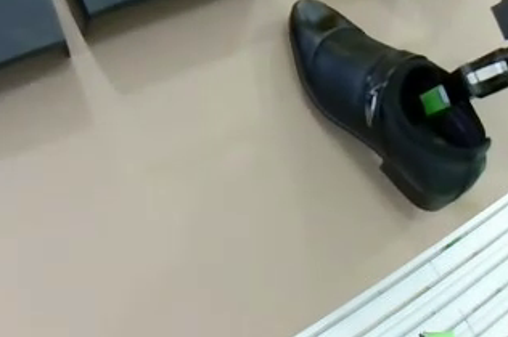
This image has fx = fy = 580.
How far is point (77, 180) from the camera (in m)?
0.538
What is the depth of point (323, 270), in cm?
55.6
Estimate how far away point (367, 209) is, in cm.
58.7
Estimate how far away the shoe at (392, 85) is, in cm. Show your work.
Real size ≈ 10.4 cm
Edges: (347, 131), (422, 56)
Size in pixels = √((422 - 347)² + (131 - 56)²) = 106 px
Depth = focal length × real size / size in pixels = 580 × 10.4 / 106 = 56.9 cm
